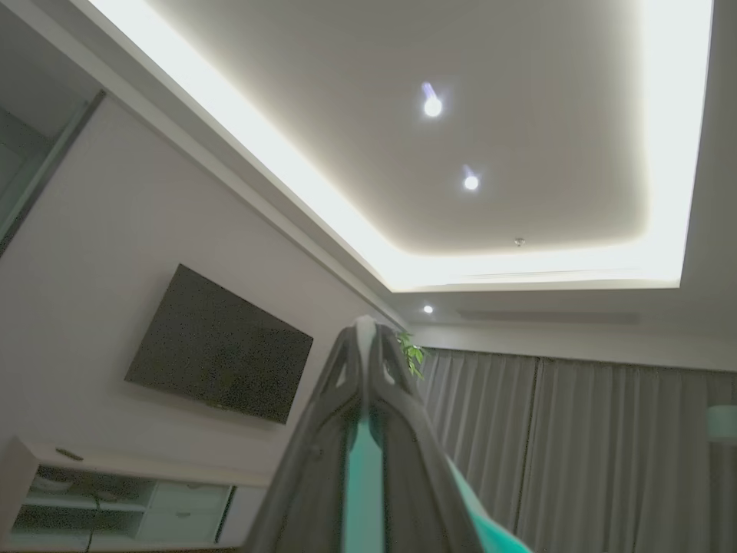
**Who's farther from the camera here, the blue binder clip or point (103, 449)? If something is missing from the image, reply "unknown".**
unknown

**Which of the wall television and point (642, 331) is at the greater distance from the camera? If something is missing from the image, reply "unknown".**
Point (642, 331)

